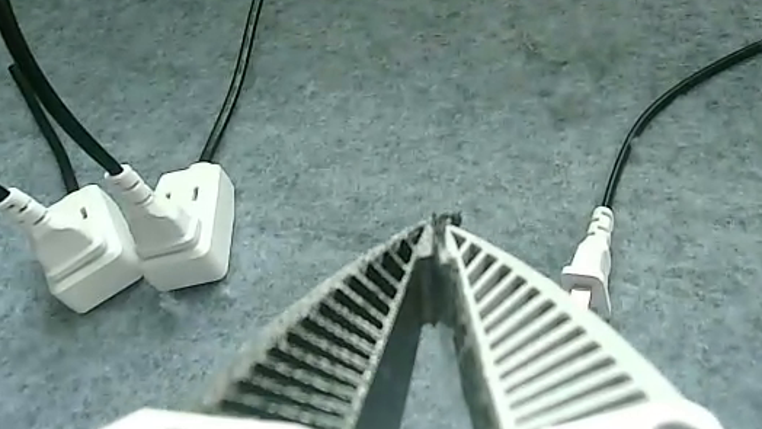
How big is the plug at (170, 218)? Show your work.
Real size: about 4.9 cm
Endpoints: (169, 174), (172, 290)
Size in pixels = sqrt((172 - 169)^2 + (290 - 174)^2) = 116 px
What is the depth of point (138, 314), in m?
0.26
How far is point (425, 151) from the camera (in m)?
0.29
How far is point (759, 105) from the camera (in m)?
0.27
